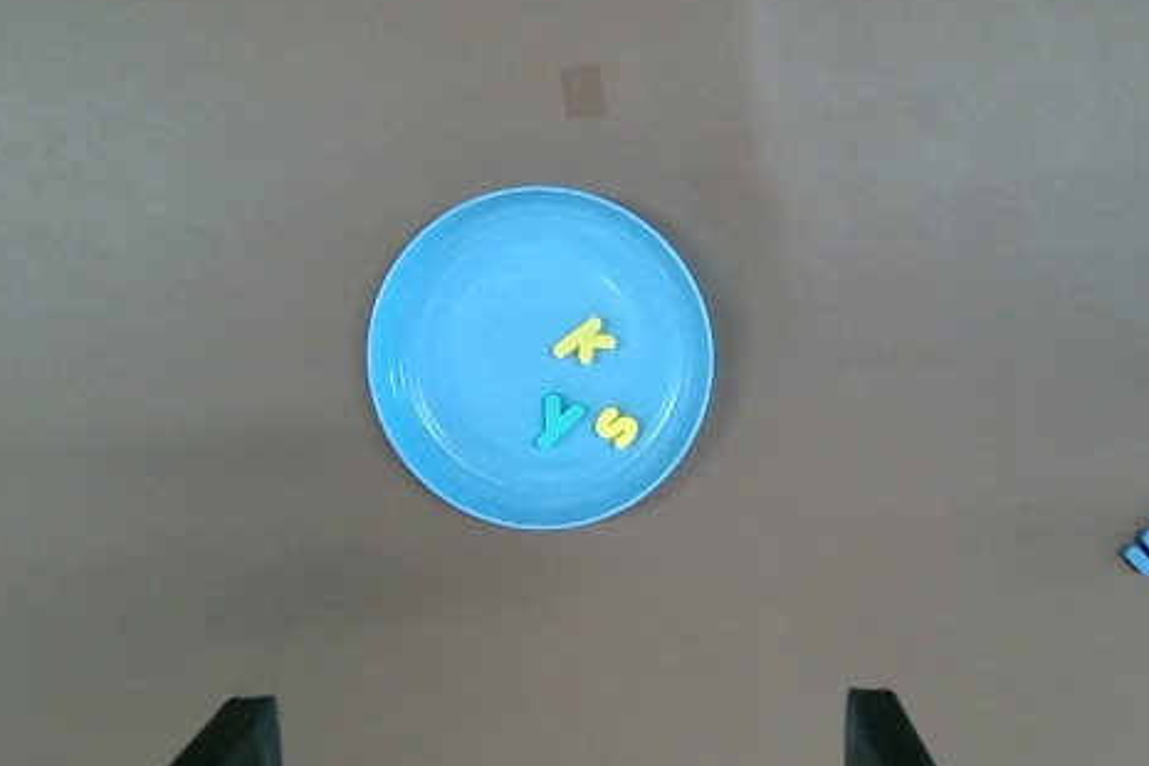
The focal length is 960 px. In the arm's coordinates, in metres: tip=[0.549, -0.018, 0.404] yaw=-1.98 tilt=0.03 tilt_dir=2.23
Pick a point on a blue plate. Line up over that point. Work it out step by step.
Blue plate: pixel (502, 423)
Going straight down, the gripper lands at: (620, 377)
Offset right in the picture ≈ -0.070 m
Offset up in the picture ≈ -0.026 m
Picture right, in the arm's axes = (cos(yaw), sin(yaw)) = (cos(-1.98), sin(-1.98)) = (-0.398, -0.917)
Picture up, in the arm's axes = (-sin(yaw), cos(yaw)) = (0.917, -0.398)
Move = offset right × picture right + offset up × picture up = -0.070 × (-0.398, -0.917) + (-0.026) × (0.917, -0.398) = (0.004, 0.075) m
Target = tip + move = (0.549, -0.018) + (0.004, 0.075) = (0.553, 0.057) m
Distance to move = √(0.004² + 0.075²) = 0.075 m
Lined up before the move (within 0.02 m)? 0.075 ≥ 0.02, so no
